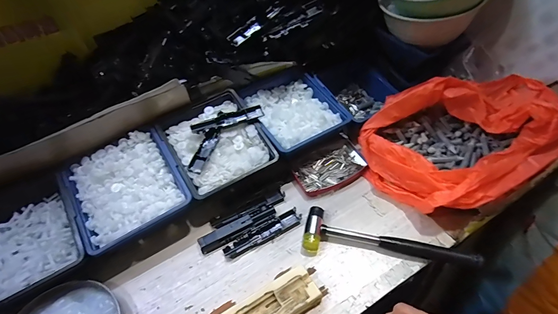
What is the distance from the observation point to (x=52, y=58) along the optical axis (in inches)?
21.91

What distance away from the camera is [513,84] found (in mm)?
484

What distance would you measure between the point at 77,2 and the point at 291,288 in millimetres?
621

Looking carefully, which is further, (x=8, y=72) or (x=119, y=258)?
(x=8, y=72)

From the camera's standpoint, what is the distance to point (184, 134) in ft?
1.590

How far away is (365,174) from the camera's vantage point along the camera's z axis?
49.2cm

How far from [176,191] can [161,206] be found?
29 millimetres

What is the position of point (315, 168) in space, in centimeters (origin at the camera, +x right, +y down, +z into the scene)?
(6.1, 2.0, 50.5)

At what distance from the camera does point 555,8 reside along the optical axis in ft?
1.421

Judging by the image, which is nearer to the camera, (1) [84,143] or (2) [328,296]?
(2) [328,296]

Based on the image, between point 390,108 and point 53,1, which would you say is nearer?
point 390,108

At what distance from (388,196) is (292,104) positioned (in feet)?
0.749

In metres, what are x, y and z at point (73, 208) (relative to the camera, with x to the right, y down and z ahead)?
(-0.283, 0.071, 0.411)

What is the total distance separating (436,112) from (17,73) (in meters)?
0.763

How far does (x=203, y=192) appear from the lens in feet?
1.420

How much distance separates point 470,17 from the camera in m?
0.473

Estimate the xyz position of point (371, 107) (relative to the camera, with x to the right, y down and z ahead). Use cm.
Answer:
(18.2, -9.7, 58.8)

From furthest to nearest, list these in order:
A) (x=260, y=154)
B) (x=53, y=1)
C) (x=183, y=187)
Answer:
(x=53, y=1) → (x=260, y=154) → (x=183, y=187)

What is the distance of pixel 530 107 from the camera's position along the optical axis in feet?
1.338

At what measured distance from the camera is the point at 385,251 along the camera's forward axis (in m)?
0.408

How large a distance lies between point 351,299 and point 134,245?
1.003 ft

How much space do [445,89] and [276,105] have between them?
278mm

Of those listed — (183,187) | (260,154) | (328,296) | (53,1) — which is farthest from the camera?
(53,1)
